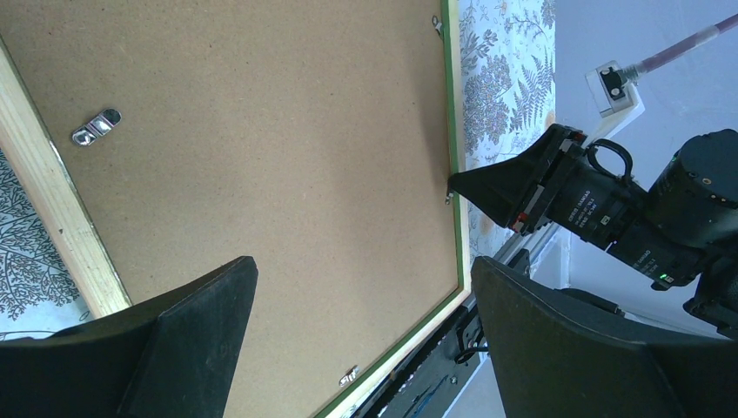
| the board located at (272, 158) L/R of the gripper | Left. |
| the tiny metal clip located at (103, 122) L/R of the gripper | Left. |
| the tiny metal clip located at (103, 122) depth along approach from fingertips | 6.7 cm. |
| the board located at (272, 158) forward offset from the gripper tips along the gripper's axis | 10.4 cm. |
